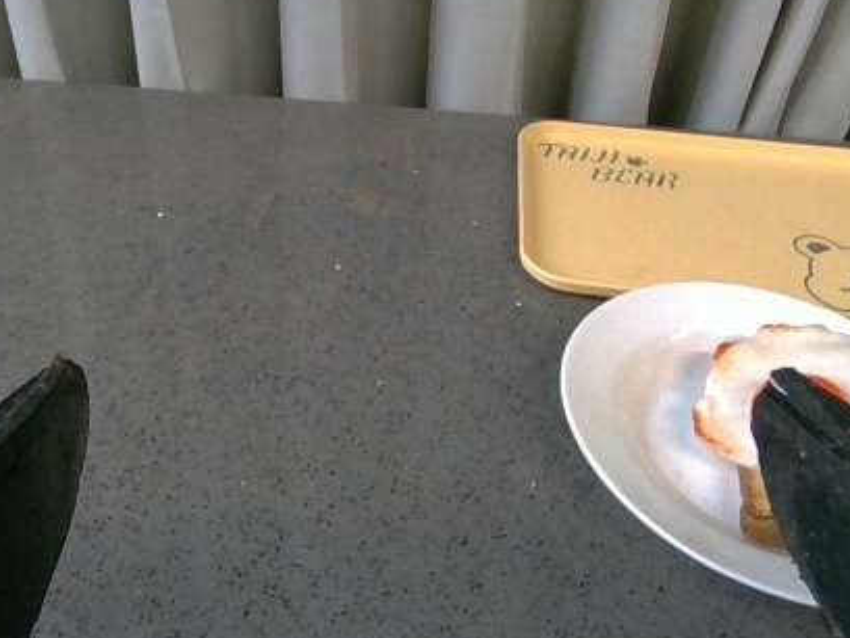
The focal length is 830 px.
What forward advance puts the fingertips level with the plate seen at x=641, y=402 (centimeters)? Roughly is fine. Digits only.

24

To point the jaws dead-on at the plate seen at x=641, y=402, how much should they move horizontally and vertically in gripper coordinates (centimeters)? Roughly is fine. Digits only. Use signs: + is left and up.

-15, -22

